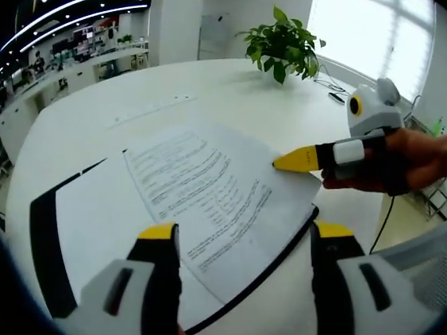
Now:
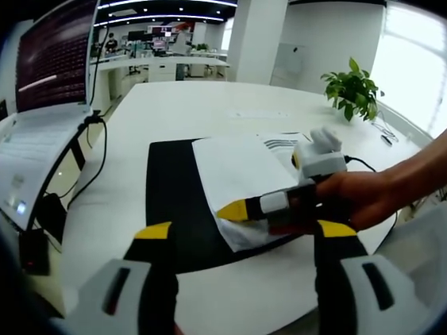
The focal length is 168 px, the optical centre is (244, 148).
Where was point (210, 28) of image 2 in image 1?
[135, 17]
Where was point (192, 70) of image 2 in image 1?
[119, 65]
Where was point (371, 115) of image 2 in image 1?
[312, 71]
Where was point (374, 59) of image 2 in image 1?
[309, 15]
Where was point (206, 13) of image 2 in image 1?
[129, 2]
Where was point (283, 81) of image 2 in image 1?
[210, 54]
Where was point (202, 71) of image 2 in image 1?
[129, 64]
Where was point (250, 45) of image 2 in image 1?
[170, 24]
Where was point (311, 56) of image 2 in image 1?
[238, 22]
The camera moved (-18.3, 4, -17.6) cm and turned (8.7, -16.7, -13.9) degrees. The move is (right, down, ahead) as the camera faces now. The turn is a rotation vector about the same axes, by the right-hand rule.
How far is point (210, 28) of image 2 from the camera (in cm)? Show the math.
In image 1: (135, 17)
Lens distortion: too large to triangulate
Depth by eye ~ 603.2 cm
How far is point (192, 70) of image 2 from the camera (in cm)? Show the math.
In image 1: (119, 65)
Lens distortion: too large to triangulate
Depth by eye ~ 442.7 cm
